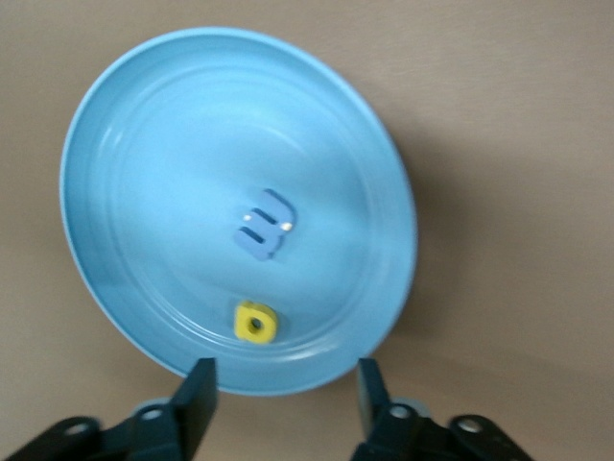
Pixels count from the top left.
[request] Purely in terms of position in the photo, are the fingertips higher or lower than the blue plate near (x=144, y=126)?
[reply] In the photo, the fingertips appear lower than the blue plate near (x=144, y=126).
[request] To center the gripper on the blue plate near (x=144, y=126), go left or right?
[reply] I'd say left.
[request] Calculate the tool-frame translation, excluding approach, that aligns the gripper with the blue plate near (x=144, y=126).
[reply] It's 7.8 centimetres to the left and 11.7 centimetres up in the gripper's frame.
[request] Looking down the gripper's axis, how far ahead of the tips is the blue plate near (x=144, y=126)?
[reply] Roughly 4.3 centimetres.
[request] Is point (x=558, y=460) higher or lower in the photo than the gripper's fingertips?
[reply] Point (x=558, y=460) is lower in the photo.
